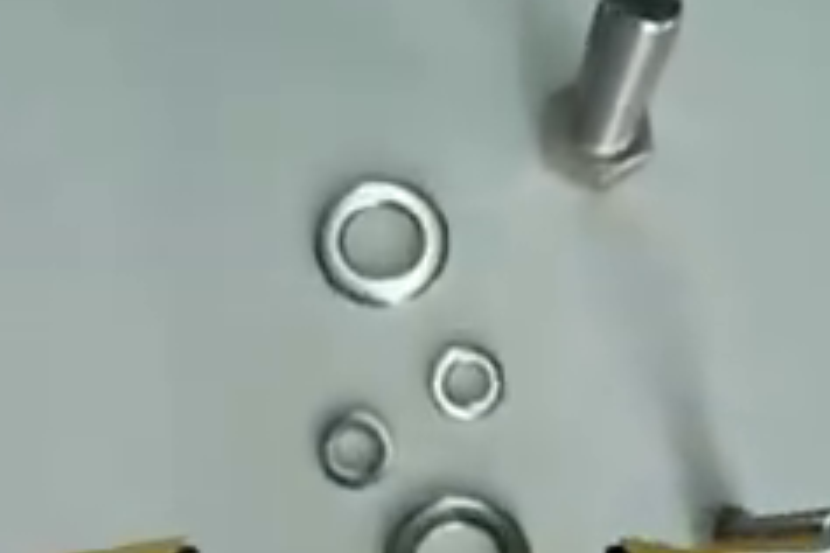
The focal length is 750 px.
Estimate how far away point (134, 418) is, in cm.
19.2
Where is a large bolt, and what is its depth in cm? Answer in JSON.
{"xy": [597, 127], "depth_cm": 19.0}
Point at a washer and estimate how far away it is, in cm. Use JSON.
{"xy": [379, 194], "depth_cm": 21.1}
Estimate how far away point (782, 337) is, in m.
0.184
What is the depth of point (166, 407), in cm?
19.3
